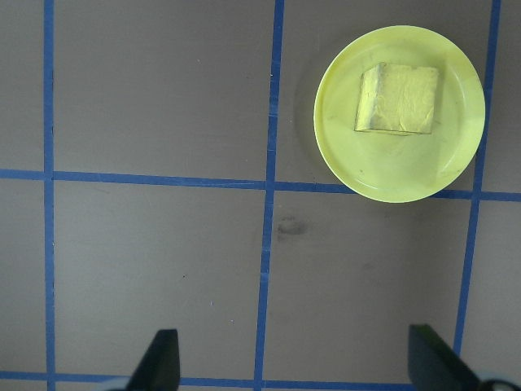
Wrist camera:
Question: Judging by the image, how wide do you think the yellow plate is? In m, please. Return JSON.
Answer: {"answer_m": 0.184}

